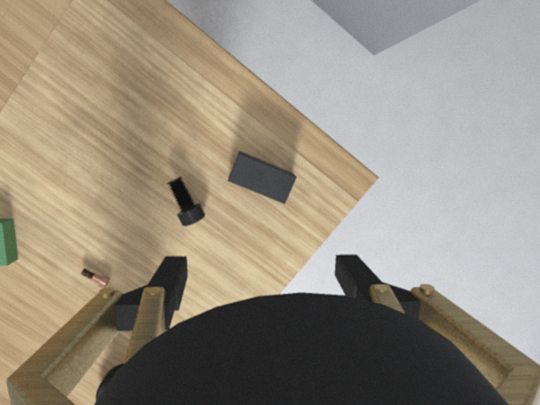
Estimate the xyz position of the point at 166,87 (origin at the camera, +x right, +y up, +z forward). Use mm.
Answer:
(-121, 134, 452)

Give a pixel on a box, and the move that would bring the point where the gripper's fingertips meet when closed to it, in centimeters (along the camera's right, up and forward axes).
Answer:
(261, 177), offset (-0.6, 5.4, 27.7)

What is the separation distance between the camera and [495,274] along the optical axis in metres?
1.357

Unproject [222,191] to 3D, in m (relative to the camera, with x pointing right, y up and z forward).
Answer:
(-0.059, 0.013, 0.481)

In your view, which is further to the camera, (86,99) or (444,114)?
(444,114)

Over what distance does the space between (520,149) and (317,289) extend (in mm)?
772

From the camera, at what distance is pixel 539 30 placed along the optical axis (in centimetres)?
120.9

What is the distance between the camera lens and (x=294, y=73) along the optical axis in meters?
1.184

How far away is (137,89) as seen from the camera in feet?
1.477

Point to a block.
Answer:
[0, 241]

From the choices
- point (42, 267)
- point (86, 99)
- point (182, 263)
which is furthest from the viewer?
point (42, 267)

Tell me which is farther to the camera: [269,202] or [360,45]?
[360,45]

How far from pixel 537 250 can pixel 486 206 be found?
9.34 inches

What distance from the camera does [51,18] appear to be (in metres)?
0.429

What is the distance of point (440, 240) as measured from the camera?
1320 mm

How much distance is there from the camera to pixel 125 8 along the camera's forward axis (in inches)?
17.04

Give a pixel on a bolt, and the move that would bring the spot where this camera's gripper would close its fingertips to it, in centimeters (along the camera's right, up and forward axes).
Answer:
(186,203), offset (-9.6, 2.5, 29.5)

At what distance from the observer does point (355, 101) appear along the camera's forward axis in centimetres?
121.2

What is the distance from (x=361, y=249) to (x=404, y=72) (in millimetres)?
561

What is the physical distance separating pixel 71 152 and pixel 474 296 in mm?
1351
